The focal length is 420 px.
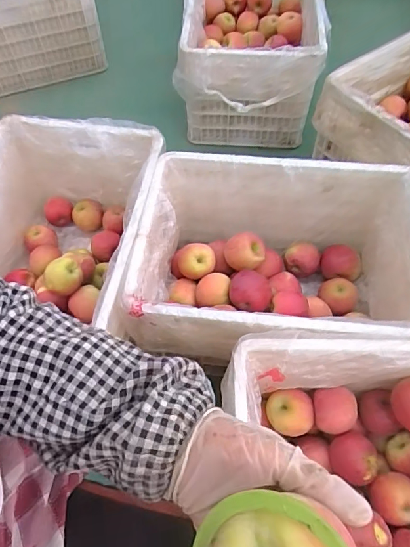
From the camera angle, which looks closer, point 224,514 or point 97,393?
point 224,514

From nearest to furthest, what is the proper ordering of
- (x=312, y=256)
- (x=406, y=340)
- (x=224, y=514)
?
1. (x=224, y=514)
2. (x=406, y=340)
3. (x=312, y=256)

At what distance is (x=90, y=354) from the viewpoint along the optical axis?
0.976ft

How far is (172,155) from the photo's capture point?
0.801 metres

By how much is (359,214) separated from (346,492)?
714 millimetres

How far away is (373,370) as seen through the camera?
0.583 m

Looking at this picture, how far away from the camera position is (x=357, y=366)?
1.908 ft

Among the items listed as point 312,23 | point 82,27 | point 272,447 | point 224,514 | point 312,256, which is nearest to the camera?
point 224,514

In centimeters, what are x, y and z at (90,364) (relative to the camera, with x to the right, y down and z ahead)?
(-8.1, 6.4, 29.1)

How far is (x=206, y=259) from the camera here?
847 millimetres

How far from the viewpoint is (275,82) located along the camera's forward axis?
40.70 inches

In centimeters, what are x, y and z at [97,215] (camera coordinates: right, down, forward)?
(-26.6, -14.2, 102.0)

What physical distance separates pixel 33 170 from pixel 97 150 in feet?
0.629

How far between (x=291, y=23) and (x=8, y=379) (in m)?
1.251

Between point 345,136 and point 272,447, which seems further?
point 345,136

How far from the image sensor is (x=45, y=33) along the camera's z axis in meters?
1.298

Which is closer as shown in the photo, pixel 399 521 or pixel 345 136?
pixel 399 521

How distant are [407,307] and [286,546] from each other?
62.8 cm

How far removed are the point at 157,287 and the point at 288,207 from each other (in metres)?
0.332

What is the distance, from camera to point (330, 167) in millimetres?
786

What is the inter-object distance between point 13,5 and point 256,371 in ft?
4.210

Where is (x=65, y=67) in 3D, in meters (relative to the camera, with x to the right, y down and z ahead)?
(-0.471, -0.697, 1.398)

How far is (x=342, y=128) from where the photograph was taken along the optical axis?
0.949 m
